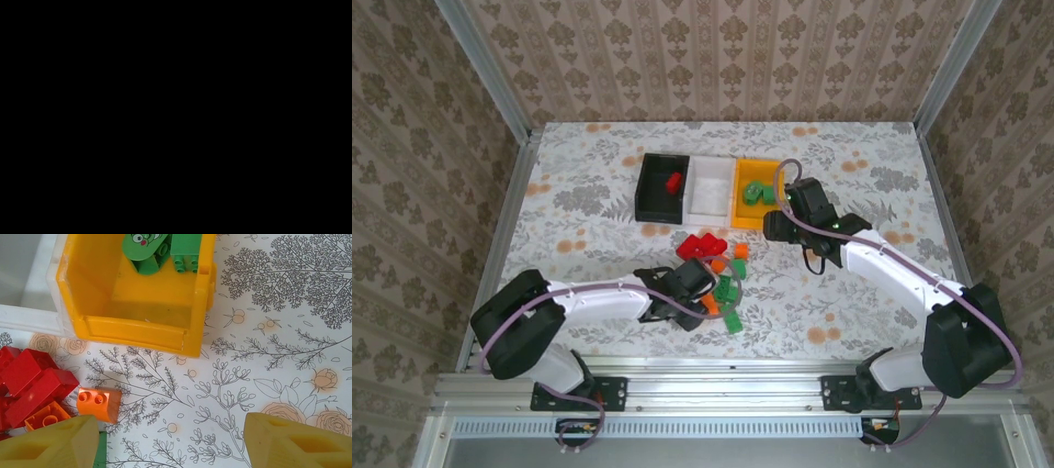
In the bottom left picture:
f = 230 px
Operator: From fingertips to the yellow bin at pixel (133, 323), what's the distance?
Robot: about 4.6in
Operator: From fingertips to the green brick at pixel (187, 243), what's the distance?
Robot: about 6.8in
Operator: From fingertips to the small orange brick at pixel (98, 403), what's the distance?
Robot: about 4.9in
